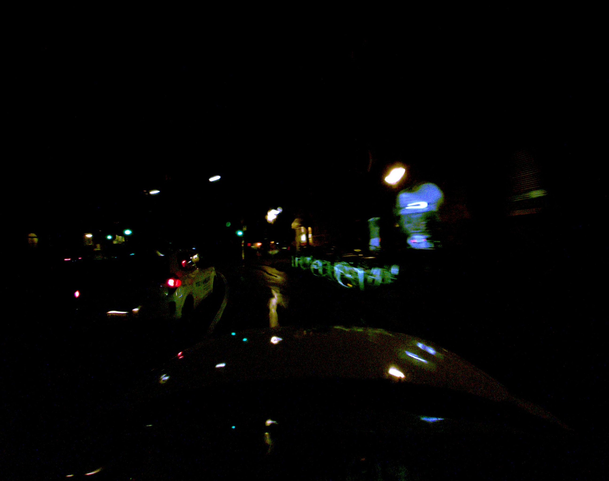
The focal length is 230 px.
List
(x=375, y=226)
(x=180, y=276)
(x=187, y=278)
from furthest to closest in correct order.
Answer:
(x=375, y=226) > (x=187, y=278) > (x=180, y=276)

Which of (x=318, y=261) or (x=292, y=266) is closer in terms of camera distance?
(x=318, y=261)

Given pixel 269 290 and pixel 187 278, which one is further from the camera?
pixel 269 290

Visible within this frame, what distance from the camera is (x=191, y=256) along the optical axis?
208 inches

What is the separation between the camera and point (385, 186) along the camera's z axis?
493 inches

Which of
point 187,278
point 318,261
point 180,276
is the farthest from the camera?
point 318,261

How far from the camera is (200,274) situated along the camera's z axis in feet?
16.9

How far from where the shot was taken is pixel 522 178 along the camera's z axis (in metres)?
6.72

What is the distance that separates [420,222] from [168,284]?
1015 cm

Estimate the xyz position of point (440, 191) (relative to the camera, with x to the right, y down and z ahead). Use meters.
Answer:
(5.46, -1.95, 9.44)

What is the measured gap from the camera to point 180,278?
4090 millimetres

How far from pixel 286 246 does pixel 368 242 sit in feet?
58.4

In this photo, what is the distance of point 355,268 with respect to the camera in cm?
641

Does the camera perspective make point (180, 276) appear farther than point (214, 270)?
No

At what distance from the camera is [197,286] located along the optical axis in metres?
4.80

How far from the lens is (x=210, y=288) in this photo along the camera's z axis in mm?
5960

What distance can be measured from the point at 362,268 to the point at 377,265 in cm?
48

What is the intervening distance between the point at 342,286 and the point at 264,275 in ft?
16.1

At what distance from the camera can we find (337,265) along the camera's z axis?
7.46m

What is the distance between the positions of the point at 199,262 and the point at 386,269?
16.2ft

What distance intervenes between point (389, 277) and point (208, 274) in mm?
4892

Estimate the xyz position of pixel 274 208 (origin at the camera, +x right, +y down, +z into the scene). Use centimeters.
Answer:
(-897, -788, 6003)

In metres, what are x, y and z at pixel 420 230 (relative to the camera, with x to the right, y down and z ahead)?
(5.14, -0.40, 10.45)
